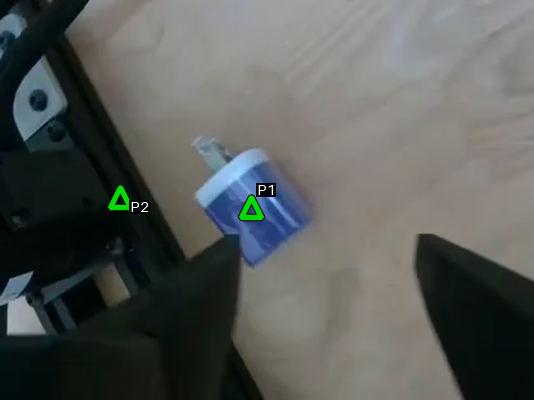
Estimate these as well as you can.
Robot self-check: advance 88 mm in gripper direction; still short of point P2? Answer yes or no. no
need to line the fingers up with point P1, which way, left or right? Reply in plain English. Left!
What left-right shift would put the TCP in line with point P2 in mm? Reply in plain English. 72 mm left, roughly.
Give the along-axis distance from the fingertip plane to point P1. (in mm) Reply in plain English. 51 mm.
